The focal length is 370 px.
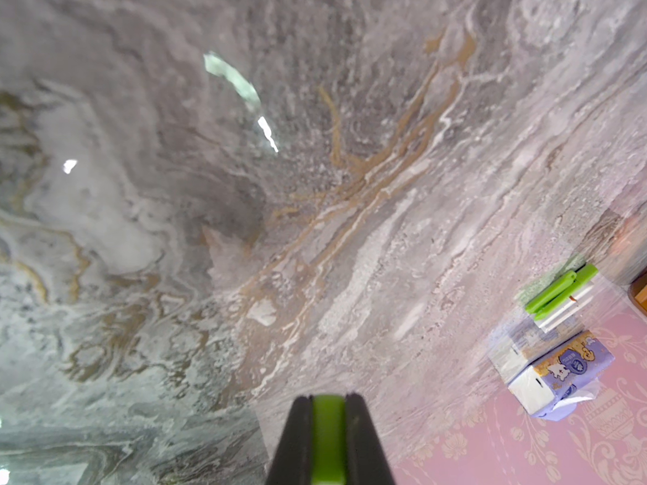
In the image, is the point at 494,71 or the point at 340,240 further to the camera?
the point at 340,240

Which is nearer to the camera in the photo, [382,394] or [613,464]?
[382,394]

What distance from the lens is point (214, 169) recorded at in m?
0.072

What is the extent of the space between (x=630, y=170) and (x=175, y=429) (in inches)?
9.38

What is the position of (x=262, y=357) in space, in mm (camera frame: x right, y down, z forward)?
(-22, 39, 142)

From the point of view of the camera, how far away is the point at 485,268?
0.614ft

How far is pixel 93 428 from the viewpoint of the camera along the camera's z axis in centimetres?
12.3

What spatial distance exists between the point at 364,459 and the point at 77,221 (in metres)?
0.067

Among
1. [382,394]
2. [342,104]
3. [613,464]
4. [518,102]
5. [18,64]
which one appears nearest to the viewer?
[18,64]

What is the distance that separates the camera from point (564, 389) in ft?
1.908

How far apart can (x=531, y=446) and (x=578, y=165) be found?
776 mm

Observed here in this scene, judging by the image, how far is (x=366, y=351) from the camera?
7.59 inches

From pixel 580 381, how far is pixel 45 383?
69.8 centimetres

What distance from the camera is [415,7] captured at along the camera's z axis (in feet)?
0.213

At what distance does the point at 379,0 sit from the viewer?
0.200ft

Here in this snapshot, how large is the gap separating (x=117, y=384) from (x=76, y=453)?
0.128 feet

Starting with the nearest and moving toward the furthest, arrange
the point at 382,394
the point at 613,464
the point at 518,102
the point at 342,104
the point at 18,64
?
1. the point at 18,64
2. the point at 342,104
3. the point at 518,102
4. the point at 382,394
5. the point at 613,464

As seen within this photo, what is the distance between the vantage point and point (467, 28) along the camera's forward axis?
0.242 feet

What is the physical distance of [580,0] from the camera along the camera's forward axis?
0.082 m

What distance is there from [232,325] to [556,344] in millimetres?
636

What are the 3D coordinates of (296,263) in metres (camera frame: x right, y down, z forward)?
(-0.008, 0.005, 0.108)

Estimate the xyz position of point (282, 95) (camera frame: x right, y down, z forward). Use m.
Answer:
(-0.007, -0.026, 0.066)
